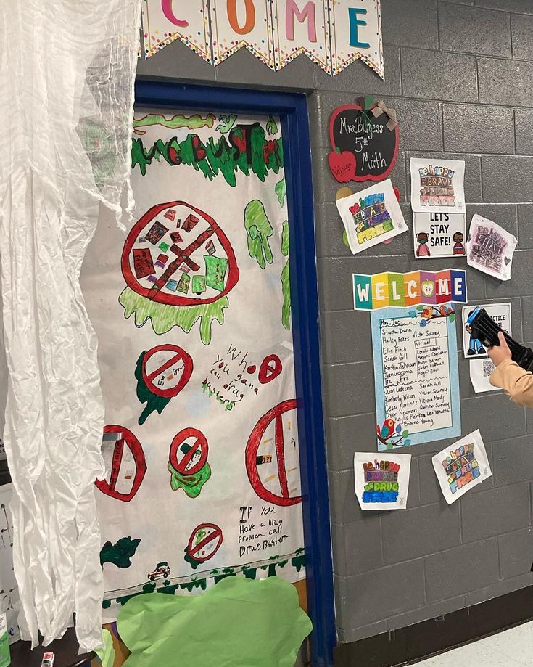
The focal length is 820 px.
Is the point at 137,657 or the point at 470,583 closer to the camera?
the point at 137,657

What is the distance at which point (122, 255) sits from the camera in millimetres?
2773

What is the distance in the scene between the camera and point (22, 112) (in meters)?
2.02

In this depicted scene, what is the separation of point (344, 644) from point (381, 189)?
1.71m

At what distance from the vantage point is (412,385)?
319cm

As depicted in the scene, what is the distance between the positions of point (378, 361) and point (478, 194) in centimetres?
84

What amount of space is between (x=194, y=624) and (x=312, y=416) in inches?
33.2

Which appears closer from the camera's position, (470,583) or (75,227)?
(75,227)

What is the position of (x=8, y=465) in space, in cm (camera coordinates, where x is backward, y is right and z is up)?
(-220, -68, -35)

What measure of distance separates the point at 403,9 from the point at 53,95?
164 centimetres

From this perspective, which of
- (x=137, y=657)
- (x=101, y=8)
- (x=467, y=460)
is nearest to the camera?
(x=101, y=8)

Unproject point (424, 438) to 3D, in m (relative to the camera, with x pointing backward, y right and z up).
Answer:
(-3.23, 0.62, -0.41)

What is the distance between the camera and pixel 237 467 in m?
3.01

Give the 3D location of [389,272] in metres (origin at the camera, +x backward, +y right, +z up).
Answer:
(-3.12, 0.47, 0.23)

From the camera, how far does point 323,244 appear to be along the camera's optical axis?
2.99 metres

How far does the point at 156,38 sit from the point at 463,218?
4.64ft

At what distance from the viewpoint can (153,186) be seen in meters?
2.82

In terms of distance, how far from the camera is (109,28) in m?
2.09

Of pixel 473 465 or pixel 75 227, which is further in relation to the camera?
pixel 473 465

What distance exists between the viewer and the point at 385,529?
3155mm

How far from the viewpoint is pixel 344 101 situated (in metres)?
3.01

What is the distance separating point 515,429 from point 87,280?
75.4 inches

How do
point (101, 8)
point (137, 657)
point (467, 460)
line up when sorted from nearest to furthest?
point (101, 8) → point (137, 657) → point (467, 460)
